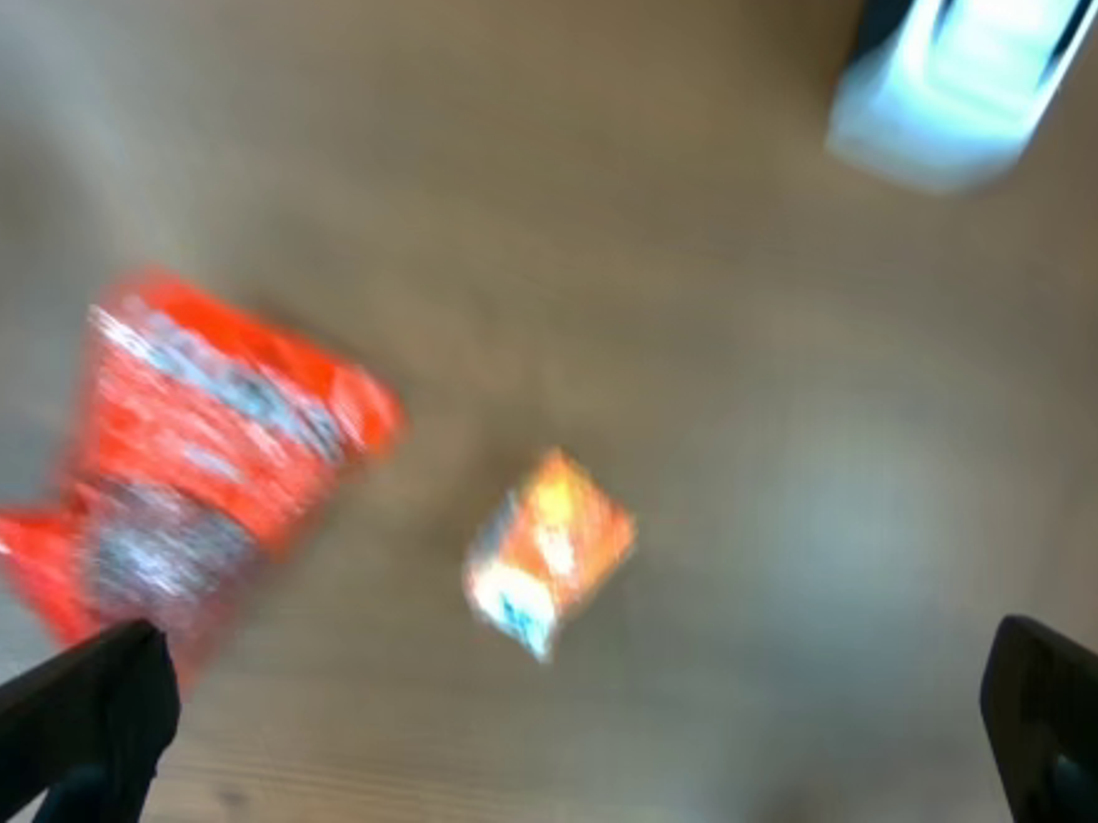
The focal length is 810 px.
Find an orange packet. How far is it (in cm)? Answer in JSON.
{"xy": [555, 544], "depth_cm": 34.8}
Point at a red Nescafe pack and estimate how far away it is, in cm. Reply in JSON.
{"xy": [233, 420], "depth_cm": 30.1}
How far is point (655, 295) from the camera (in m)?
0.39
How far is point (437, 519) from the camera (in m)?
0.37
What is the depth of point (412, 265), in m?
0.36
